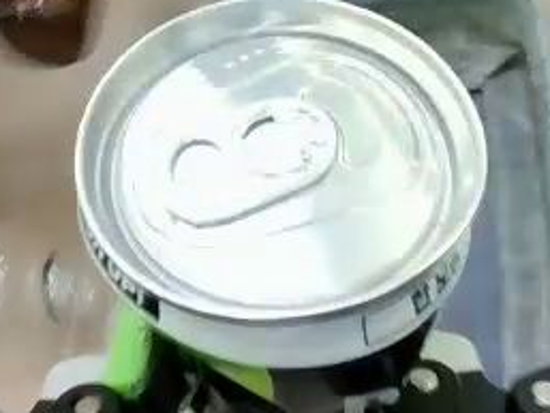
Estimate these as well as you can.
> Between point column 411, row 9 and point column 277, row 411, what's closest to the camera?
point column 277, row 411
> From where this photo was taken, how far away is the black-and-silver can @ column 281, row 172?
~10.5 cm
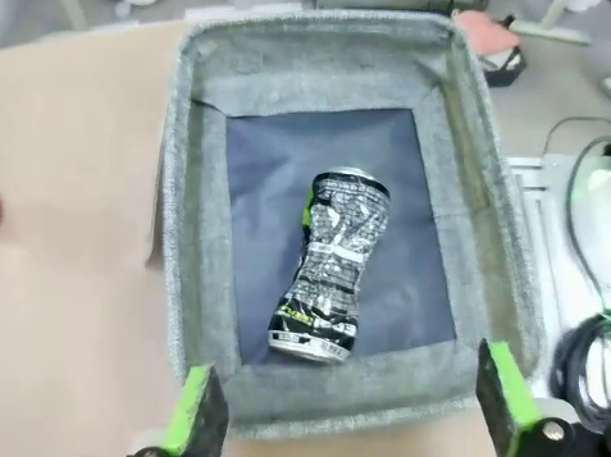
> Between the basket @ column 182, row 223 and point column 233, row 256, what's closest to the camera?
the basket @ column 182, row 223
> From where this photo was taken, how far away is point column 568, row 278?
~48.7 cm
